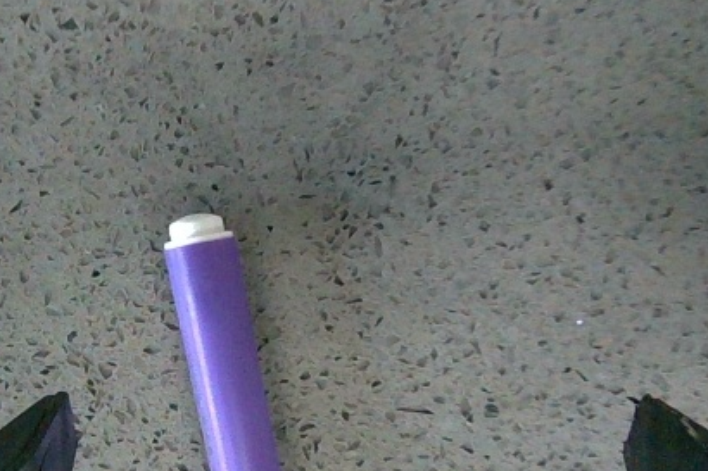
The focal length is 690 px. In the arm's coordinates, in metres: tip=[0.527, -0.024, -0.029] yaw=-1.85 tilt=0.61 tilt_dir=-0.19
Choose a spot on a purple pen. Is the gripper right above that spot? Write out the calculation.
Purple pen: pixel (201, 251)
Where the gripper would land: (329, 393)
Gap right in the picture: about -0.027 m
Gap up in the picture: about 0.031 m
Picture right, in the arm's axes = (cos(yaw), sin(yaw)) = (cos(-1.85), sin(-1.85)) = (-0.276, -0.961)
Picture up, in the arm's axes = (-sin(yaw), cos(yaw)) = (0.961, -0.276)
Move = gap right * picture right + gap up * picture up = -0.027 * (-0.276, -0.961) + 0.031 * (0.961, -0.276) = (0.037, 0.017) m
Target = tip + move = (0.527, -0.024) + (0.037, 0.017) = (0.564, -0.007) m
Distance to move = sqrt(0.037^2 + 0.017^2) = 0.041 m
Lined up (within 0.02 m)? 0.041 >= 0.02, so no
